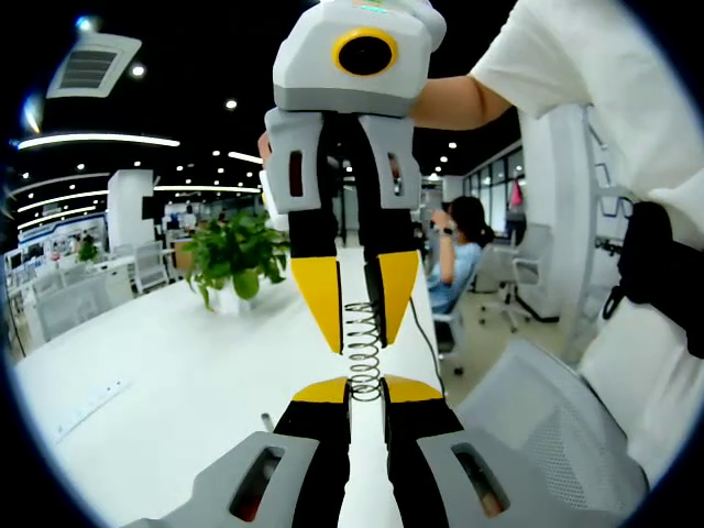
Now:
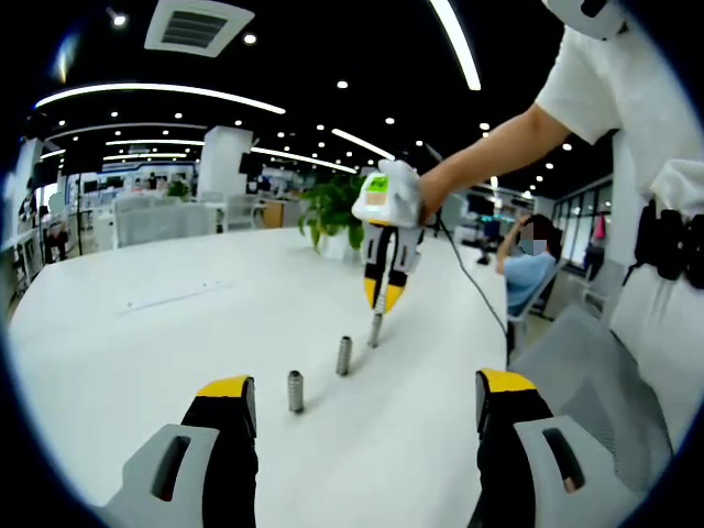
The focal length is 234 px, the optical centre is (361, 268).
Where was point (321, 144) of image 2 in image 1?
[220, 170]
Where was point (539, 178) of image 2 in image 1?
[443, 159]
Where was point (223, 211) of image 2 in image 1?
[134, 266]
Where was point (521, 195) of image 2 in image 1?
[428, 178]
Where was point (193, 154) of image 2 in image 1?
[101, 204]
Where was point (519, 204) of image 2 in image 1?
[427, 187]
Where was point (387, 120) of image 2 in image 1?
hidden
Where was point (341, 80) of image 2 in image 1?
[230, 100]
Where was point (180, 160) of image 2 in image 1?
[91, 212]
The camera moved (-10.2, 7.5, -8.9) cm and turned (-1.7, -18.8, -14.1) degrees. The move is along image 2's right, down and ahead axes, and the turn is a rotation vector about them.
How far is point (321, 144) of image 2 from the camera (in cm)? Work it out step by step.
In image 1: (220, 170)
Lens distortion: too large to triangulate
Estimated depth ≈ 541.2 cm
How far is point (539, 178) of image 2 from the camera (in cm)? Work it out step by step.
In image 1: (443, 159)
Lens distortion: too large to triangulate
Estimated depth ≈ 430.6 cm
